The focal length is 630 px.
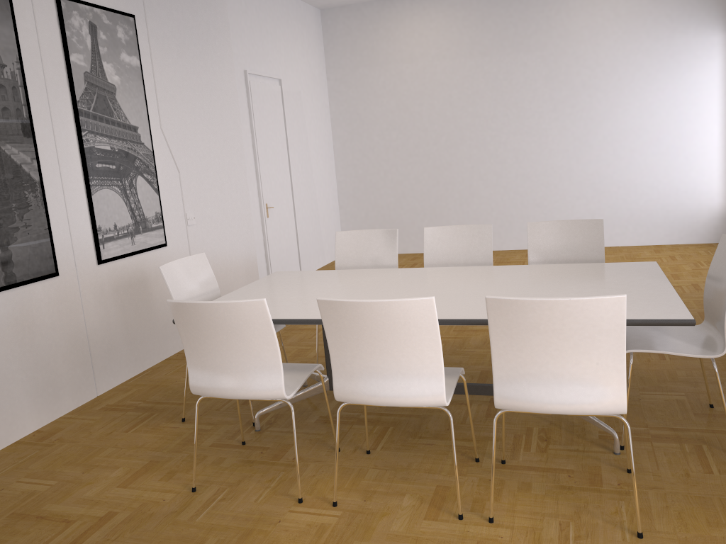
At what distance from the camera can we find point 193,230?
5421 mm

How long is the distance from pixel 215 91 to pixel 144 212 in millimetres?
1625

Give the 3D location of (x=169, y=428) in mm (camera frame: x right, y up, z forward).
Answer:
(-1125, -987, 3646)

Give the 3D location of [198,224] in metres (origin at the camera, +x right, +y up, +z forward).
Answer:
(-1.44, 0.30, 5.51)

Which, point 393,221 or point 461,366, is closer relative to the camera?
point 461,366

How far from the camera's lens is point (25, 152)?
3769 mm

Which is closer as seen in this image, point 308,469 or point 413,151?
point 308,469

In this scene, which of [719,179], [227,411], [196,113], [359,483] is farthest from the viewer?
[719,179]

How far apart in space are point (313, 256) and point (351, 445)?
520cm

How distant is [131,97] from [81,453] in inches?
102

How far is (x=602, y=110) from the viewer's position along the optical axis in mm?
7906

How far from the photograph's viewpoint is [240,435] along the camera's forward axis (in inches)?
136

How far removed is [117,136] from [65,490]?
2.52m

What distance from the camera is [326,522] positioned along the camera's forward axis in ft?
8.44

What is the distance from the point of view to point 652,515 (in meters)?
2.43

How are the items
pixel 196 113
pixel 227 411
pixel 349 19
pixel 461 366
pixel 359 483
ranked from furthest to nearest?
pixel 349 19, pixel 196 113, pixel 461 366, pixel 227 411, pixel 359 483

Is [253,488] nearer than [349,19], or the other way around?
[253,488]

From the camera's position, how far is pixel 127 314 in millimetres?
4606

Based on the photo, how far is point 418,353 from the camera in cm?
245

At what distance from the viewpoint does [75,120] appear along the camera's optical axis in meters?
4.17

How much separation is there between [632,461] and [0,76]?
12.4 ft

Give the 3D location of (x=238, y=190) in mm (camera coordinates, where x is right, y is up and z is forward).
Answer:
(-1223, 668, 6177)

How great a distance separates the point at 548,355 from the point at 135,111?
3714 mm
